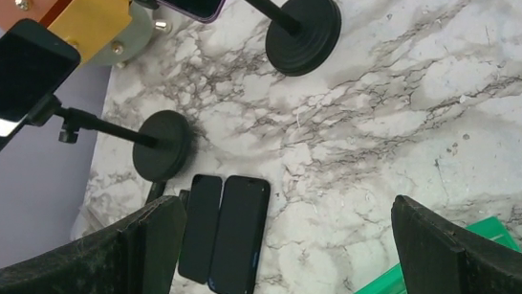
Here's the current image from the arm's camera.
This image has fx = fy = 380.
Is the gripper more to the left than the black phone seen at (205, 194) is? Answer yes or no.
No.
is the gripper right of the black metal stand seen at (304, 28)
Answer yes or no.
No.
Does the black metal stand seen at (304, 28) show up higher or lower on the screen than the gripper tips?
In the 2D image, the black metal stand seen at (304, 28) appears higher than the gripper tips.
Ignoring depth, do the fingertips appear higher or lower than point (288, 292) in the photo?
In the photo, the fingertips appear higher than point (288, 292).
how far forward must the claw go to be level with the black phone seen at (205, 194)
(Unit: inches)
9in ahead.
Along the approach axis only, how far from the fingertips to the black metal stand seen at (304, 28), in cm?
That'd be 34cm.
